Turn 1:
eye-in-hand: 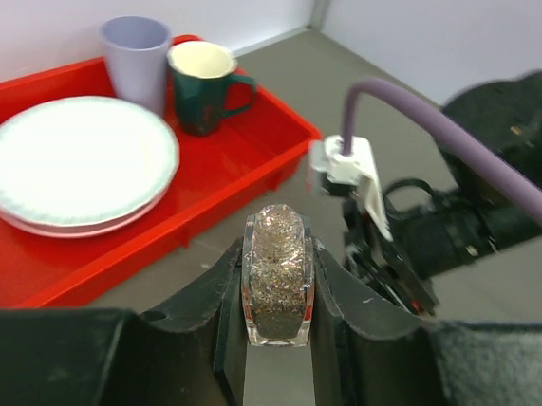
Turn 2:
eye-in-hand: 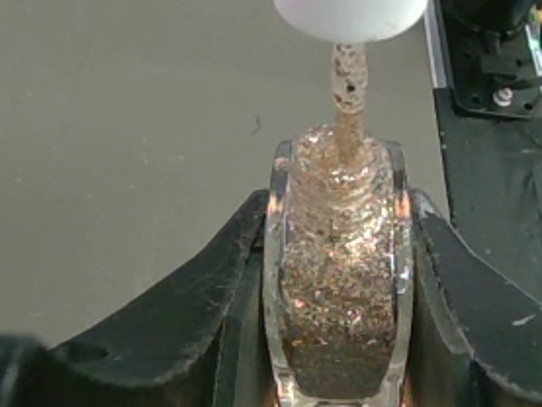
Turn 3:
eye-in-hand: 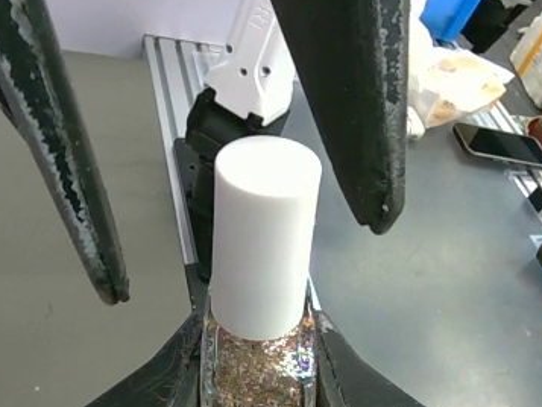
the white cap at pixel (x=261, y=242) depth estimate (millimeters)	83
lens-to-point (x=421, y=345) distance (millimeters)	591
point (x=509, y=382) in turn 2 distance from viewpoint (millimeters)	64
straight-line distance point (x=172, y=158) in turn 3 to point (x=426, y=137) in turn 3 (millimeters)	392
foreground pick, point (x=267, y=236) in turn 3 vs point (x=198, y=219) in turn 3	point (x=267, y=236) in turn 3
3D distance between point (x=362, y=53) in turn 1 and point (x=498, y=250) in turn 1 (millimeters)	693
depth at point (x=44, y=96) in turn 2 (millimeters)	459
